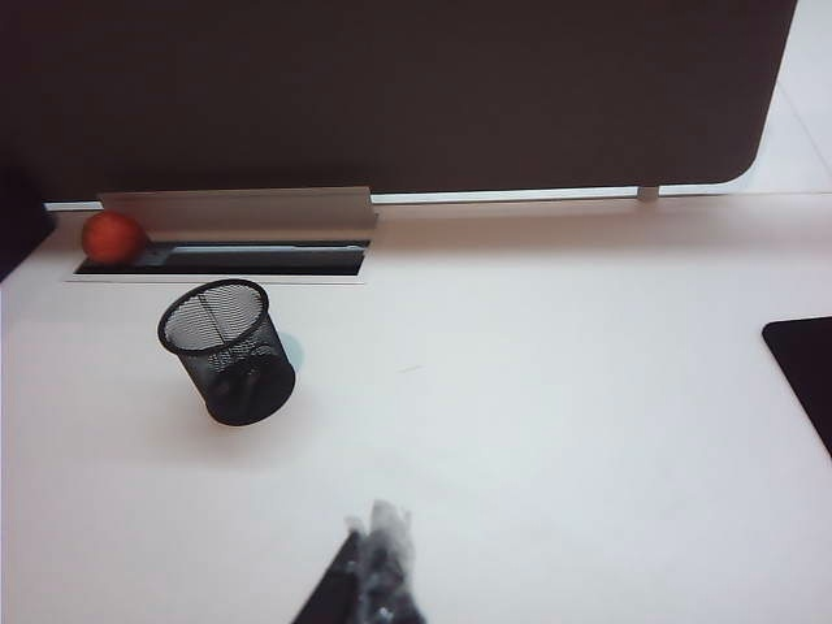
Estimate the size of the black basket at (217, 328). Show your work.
Real size ≈ 12.8 cm
Opposite edges: (194, 289), (275, 410)
Size in the image = sqrt((275 - 194)^2 + (410 - 289)^2) = 146 px
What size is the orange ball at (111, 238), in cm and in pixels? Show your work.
Real size ≈ 6.9 cm
Opposite edges: (91, 259), (131, 218)
Size in the image = sqrt((131 - 91)^2 + (259 - 218)^2) = 57 px
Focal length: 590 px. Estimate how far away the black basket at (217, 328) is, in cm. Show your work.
Distance = focal length * real size / size in the image = 590 * 12.8 / 146 = 51.7 cm
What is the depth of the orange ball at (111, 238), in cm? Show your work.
Distance = focal length * real size / size in the image = 590 * 6.9 / 57 = 71.4 cm
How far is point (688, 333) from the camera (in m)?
0.537
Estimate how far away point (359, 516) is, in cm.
44.8
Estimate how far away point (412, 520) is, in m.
0.440
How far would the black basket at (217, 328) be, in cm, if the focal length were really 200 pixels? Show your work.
Distance = focal length * real size / size in the image = 200 * 12.8 / 146 = 17.5 cm
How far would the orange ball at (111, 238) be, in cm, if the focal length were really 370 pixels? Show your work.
Distance = focal length * real size / size in the image = 370 * 6.9 / 57 = 44.8 cm
